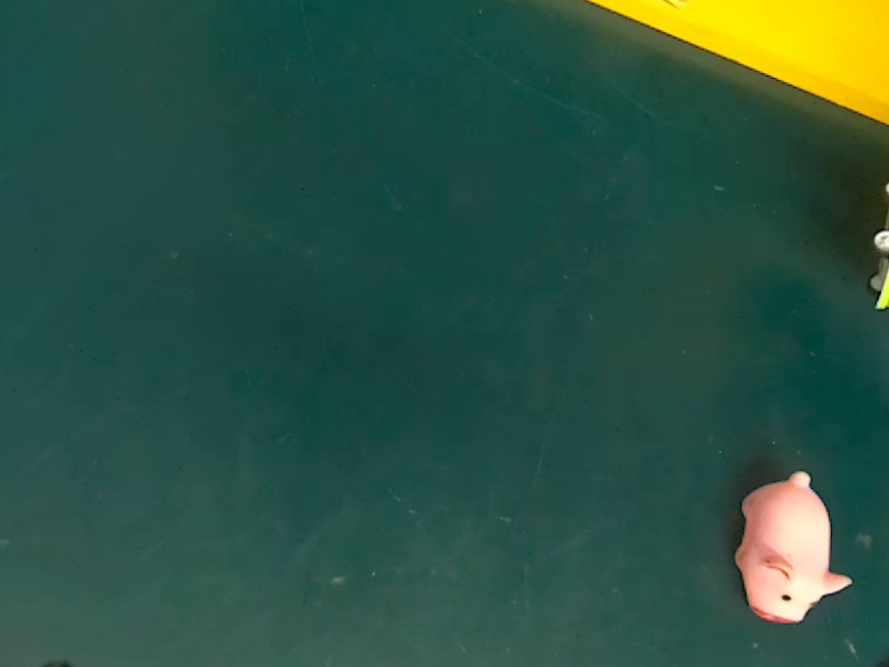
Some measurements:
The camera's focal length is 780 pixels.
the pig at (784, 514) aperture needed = 3.4 centimetres
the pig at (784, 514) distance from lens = 28.3 centimetres
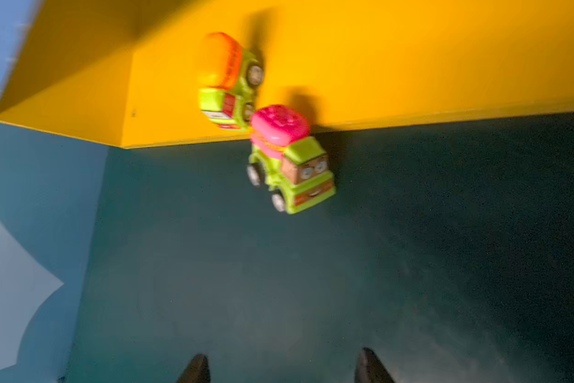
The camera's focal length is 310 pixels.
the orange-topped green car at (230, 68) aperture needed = 3.9 centimetres
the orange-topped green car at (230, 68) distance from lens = 18.3 centimetres
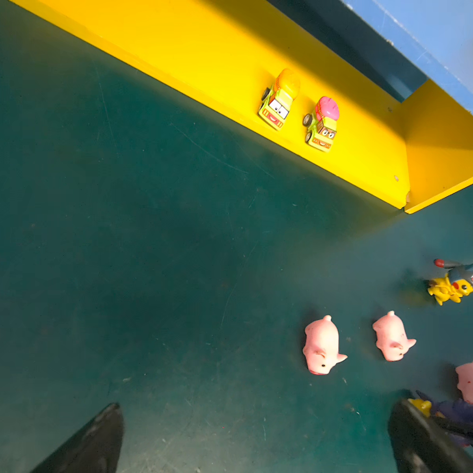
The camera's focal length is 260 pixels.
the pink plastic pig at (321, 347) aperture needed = 3.3 centimetres
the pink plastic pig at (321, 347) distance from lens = 23.5 centimetres
